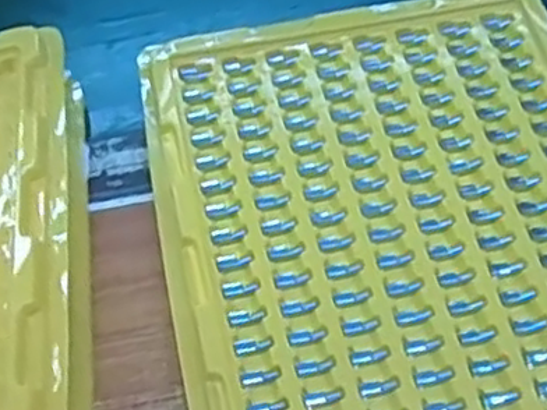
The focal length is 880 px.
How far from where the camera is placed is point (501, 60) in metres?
0.55

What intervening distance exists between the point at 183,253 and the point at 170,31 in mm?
197

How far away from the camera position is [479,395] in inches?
17.31

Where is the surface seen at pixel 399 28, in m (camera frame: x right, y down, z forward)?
(0.079, -0.112, 0.568)

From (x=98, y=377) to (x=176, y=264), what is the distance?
7.3cm

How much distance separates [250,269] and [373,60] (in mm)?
164

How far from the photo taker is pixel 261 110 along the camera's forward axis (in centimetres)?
53.1

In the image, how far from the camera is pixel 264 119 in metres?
0.53

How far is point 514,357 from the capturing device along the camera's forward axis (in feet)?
1.48

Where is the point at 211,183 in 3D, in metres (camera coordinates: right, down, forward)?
(-0.036, -0.012, 0.503)

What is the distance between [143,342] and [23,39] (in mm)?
188

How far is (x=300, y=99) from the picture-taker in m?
0.54

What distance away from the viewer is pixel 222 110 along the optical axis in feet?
1.74

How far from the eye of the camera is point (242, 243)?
485 millimetres

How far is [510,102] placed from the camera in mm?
536

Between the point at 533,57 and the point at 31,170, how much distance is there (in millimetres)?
309

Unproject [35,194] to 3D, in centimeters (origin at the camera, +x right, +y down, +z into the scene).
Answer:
(-12.5, -0.6, 45.3)
